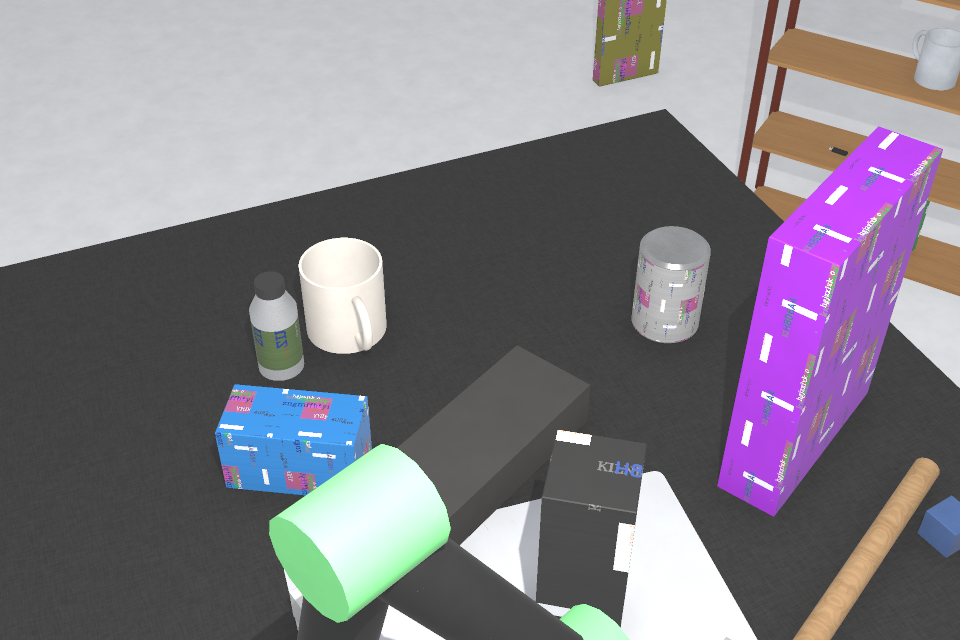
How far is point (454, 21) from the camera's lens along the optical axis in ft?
10.811

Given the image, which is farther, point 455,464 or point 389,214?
point 389,214

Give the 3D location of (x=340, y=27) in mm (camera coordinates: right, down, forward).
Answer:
(-389, -817, 3267)

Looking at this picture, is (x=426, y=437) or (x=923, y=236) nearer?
(x=426, y=437)

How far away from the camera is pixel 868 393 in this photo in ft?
4.003

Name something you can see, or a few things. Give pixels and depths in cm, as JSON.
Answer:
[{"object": "box", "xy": [496, 435], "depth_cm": 109.9}, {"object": "block", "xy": [942, 526], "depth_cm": 105.0}]

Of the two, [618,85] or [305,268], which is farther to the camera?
[618,85]

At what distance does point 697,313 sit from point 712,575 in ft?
1.053

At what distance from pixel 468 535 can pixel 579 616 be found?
0.972 feet

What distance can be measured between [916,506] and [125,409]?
781 mm

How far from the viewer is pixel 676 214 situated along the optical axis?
1.456 meters

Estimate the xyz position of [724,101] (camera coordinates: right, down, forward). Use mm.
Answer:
(621, -555, 2973)

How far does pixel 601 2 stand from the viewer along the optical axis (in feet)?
9.467

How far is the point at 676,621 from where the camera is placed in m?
1.009

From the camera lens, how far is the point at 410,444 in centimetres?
109.0

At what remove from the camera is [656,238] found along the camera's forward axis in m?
1.238

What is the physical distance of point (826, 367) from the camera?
39.72 inches

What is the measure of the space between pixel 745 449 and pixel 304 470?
40.8 centimetres
